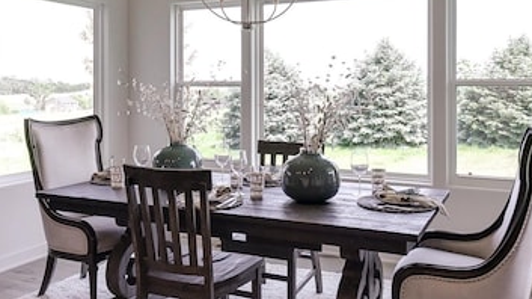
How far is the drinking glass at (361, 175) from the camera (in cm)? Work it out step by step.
Opposite edges: (360, 152), (360, 195)
Real span ≈ 23.2 cm
Span in the image = 195 - 152 = 43 px
Focal length ≈ 550 px
Depth = focal length · real span / span in the image = 550 · 23.2 / 43 = 296.7 cm
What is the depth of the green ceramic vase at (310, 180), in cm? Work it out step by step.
Opposite edges: (281, 177), (340, 177)
Real span ≈ 29.9 cm
Span in the image = 340 - 281 = 59 px
Depth = focal length · real span / span in the image = 550 · 29.9 / 59 = 278.7 cm
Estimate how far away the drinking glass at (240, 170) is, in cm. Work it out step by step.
Opposite edges: (239, 150), (239, 190)
Real span ≈ 23.6 cm
Span in the image = 190 - 150 = 40 px
Depth = focal length · real span / span in the image = 550 · 23.6 / 40 = 324.5 cm
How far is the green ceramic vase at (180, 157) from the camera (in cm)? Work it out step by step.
Opposite edges: (152, 160), (200, 160)
Real span ≈ 27.8 cm
Span in the image = 200 - 152 = 48 px
Depth = focal length · real span / span in the image = 550 · 27.8 / 48 = 318.5 cm
